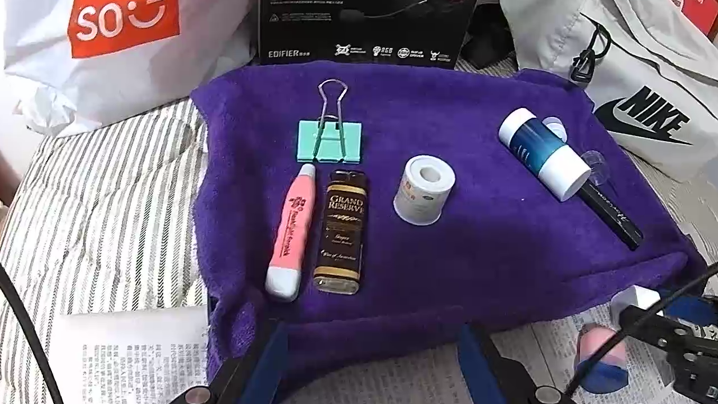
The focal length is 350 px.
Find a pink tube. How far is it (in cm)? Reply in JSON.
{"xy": [284, 274], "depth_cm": 16.3}
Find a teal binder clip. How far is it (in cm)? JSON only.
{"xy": [325, 140], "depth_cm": 22.1}
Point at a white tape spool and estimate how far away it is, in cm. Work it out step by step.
Location: (427, 182)
Edges: (413, 224), (435, 157)
Span in the image = √((435 − 413)² + (224 − 157)²) = 71 px
Actual span ≈ 4.1 cm
Distance from the camera = focal length × actual span / span in the image = 350 × 4.1 / 71 = 20.2 cm
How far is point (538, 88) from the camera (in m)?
0.29
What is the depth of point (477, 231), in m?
0.21
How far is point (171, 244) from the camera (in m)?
0.18
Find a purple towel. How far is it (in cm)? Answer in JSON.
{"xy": [509, 256], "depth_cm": 20.5}
